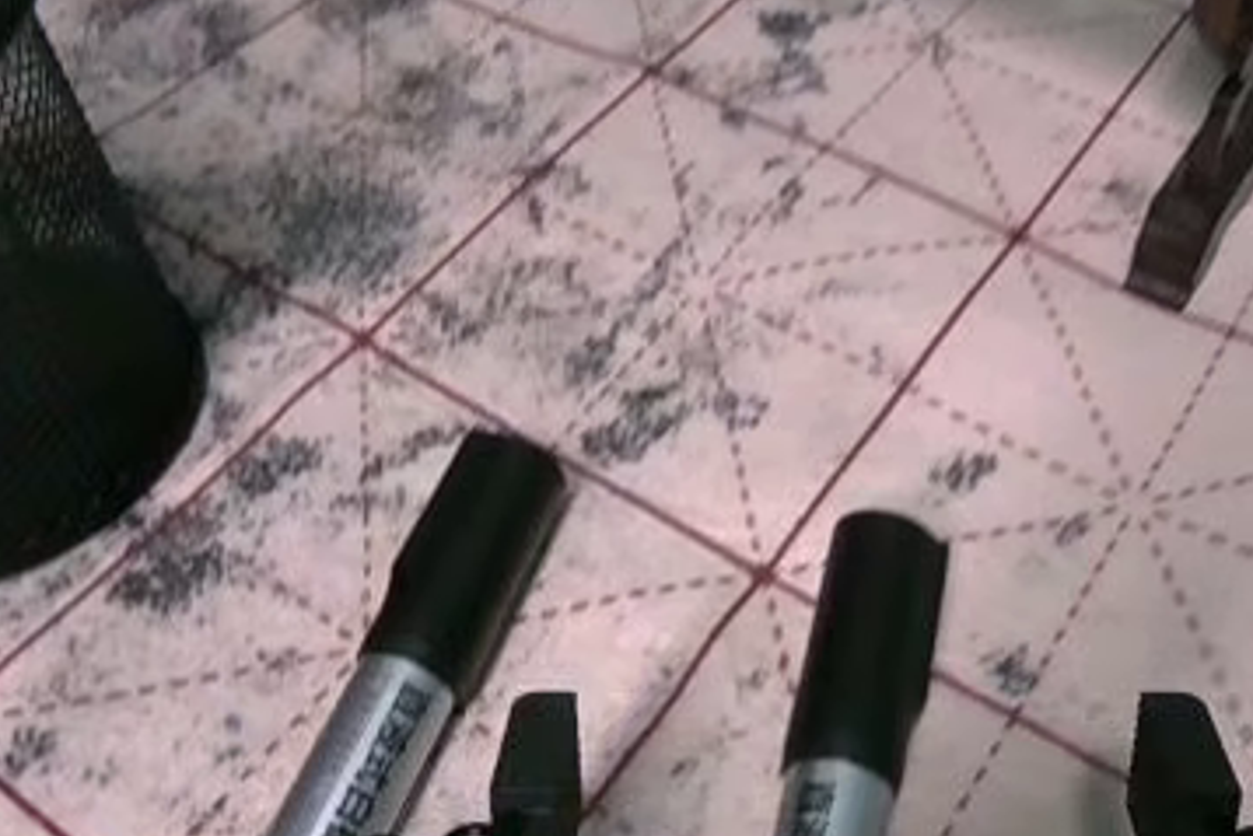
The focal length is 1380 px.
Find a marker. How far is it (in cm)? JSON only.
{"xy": [866, 666], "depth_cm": 21.5}
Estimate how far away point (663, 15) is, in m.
0.357
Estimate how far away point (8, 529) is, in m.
0.240
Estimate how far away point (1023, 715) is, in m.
0.228
